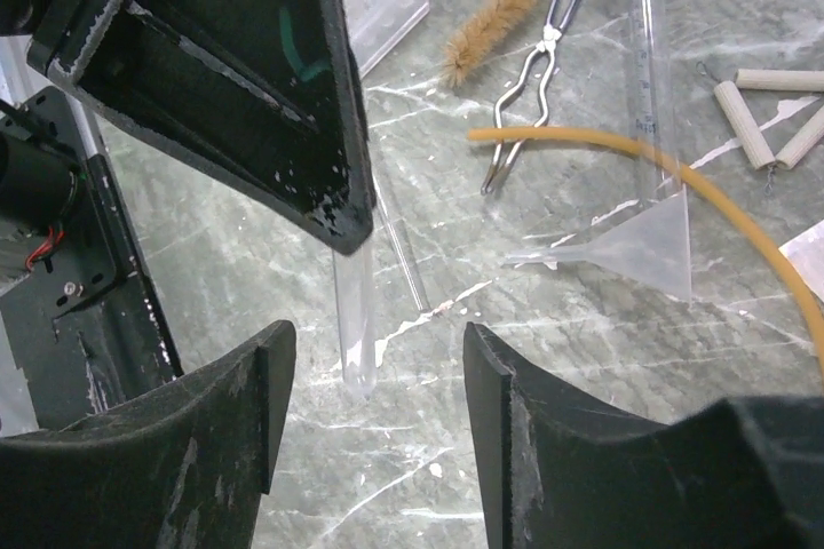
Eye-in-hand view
**How far ahead of your fingertips is the amber tubing, counting only the way the gripper faces?**
around 17.7 centimeters

**Which way, and how far, should the hand shift sideways to be centered on the brown brush?**
right by 6.0 centimeters

**How far forward along the tool axis does the brown brush sit relative to the gripper's fingertips?**
around 24.9 centimeters

**Tell me whether the amber tubing is left or right of the end effector.**
right

